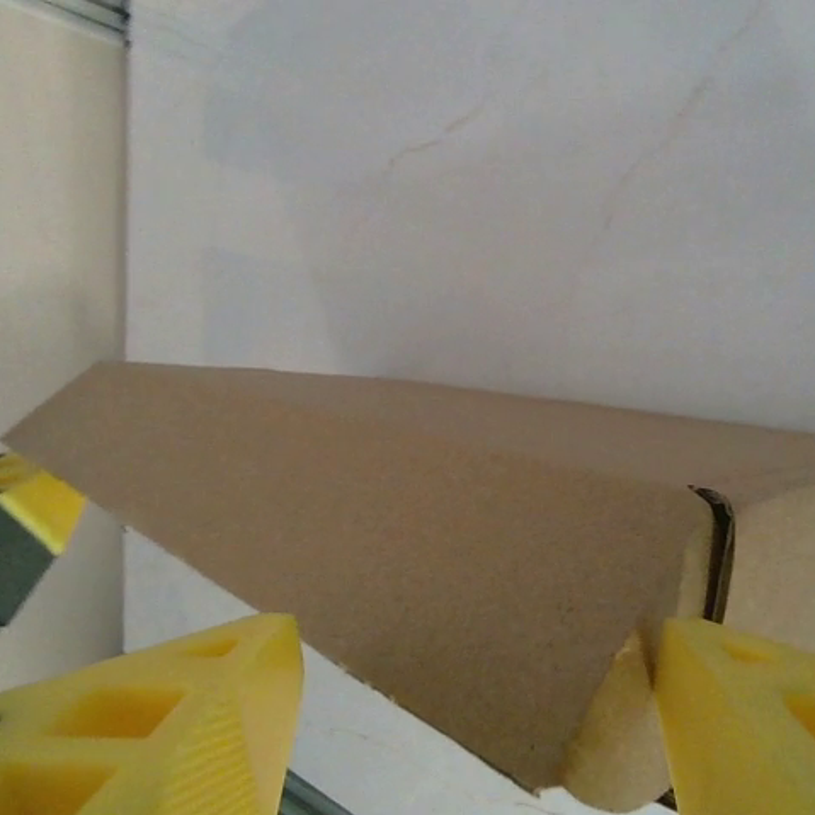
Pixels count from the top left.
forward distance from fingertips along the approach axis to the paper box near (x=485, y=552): 2.2 centimeters
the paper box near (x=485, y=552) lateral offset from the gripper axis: 0.1 centimeters right
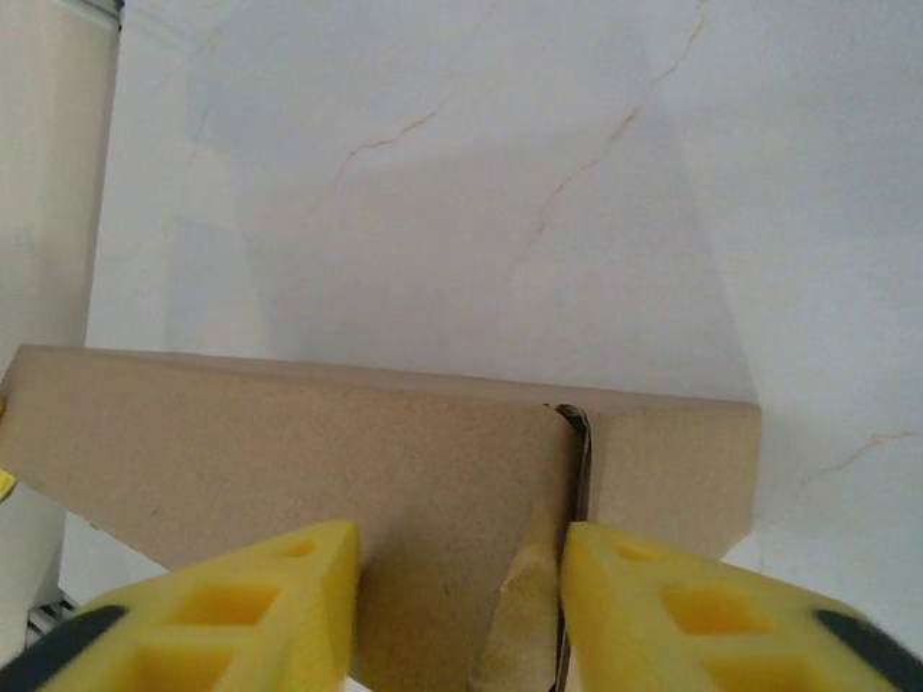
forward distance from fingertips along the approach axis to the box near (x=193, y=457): 5.2 centimeters
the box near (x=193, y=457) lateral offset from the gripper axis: 7.3 centimeters left
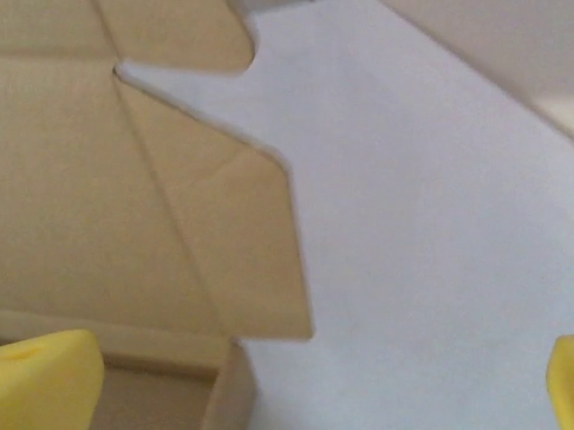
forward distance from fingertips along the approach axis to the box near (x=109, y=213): 7.6 centimeters
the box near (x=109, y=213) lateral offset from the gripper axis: 7.8 centimeters left
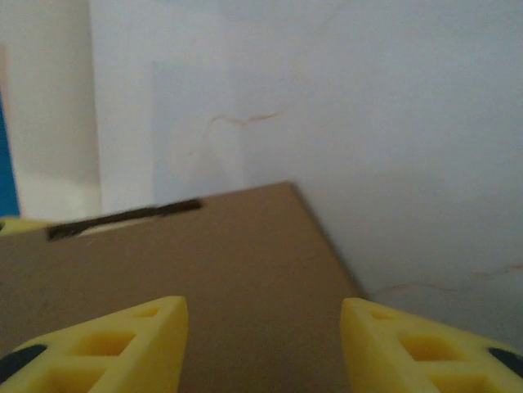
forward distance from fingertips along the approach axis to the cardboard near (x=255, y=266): 3.1 centimeters
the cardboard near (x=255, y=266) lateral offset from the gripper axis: 0.3 centimeters left
